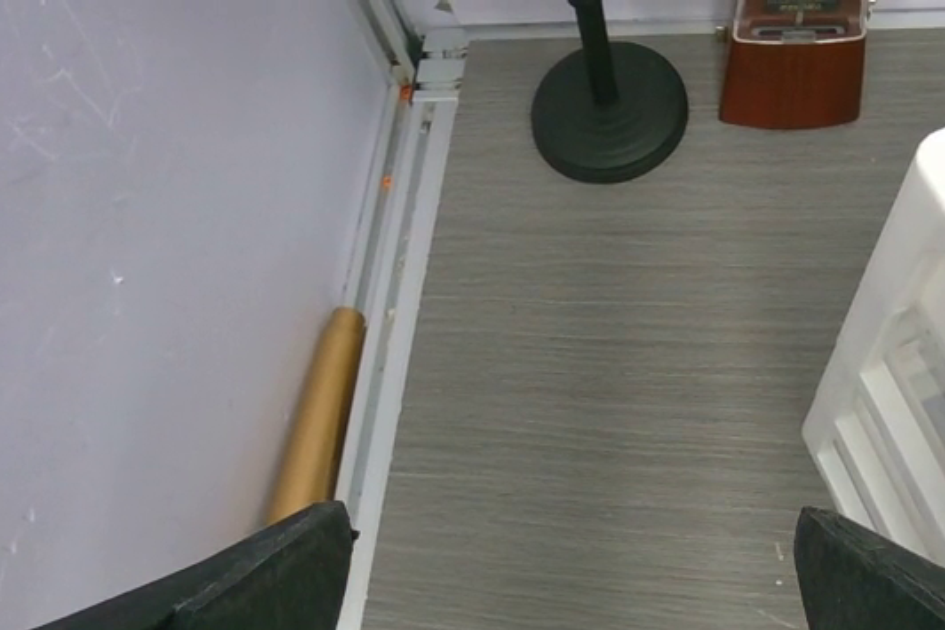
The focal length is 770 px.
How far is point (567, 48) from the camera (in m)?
0.57
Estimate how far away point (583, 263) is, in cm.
51.2
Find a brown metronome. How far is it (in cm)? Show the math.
Location: (794, 75)
Edges: (727, 64), (864, 64)
Apparent size = 864 - 727 = 137 px
Physical size ≈ 8.4 cm
Depth = focal length · physical size / apparent size = 770 · 8.4 / 137 = 47.2 cm
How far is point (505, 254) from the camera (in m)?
0.52
